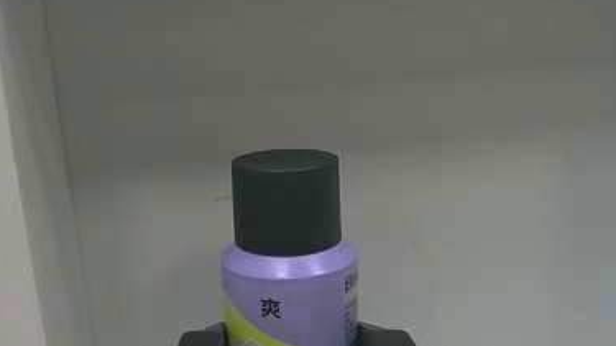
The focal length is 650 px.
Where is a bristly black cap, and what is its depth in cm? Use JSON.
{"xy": [285, 189], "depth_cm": 19.4}
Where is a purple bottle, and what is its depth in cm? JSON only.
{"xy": [288, 271], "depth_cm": 19.5}
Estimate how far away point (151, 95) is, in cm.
26.1
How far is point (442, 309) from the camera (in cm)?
30.2
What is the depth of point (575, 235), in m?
0.305
